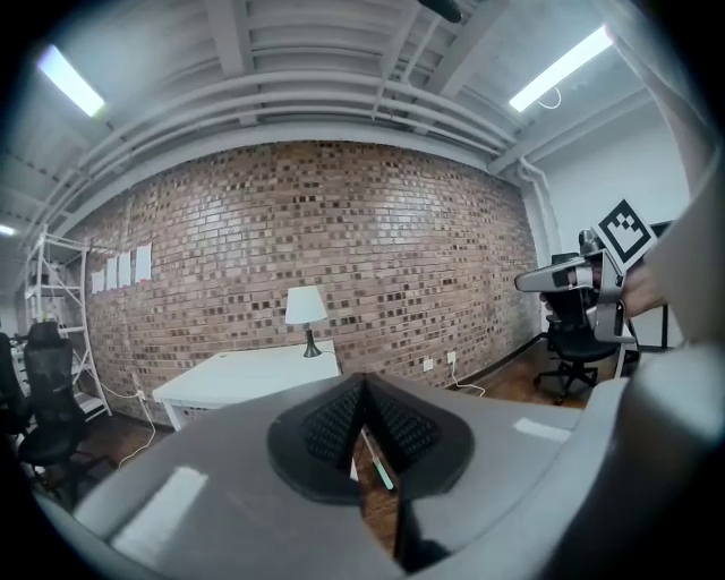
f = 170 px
- camera depth of the surface at <433, 307>: 4.4 feet
- the surface at <433, 307> to the surface at <271, 176> dist: 5.4 feet
- Euclidean distance the surface at <221, 228> to the surface at <370, 339>: 4.4 feet
